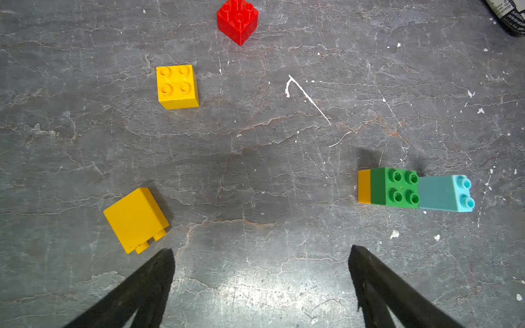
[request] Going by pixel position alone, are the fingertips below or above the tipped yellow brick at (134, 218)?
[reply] below
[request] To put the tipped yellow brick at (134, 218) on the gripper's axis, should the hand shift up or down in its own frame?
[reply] down
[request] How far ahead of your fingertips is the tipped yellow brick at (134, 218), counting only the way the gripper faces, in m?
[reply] approx. 0.049 m
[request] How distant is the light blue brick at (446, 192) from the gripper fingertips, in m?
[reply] approx. 0.195 m
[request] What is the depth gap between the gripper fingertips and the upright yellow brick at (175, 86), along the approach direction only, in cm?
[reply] approx. 11.3 cm
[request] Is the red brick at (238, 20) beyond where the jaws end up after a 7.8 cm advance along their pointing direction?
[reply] yes
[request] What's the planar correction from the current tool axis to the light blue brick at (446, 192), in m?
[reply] right 0.176 m, down 0.020 m
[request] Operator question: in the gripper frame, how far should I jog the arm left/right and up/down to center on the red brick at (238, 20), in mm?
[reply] left 24 mm, up 119 mm
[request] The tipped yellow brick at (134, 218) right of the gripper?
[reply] no
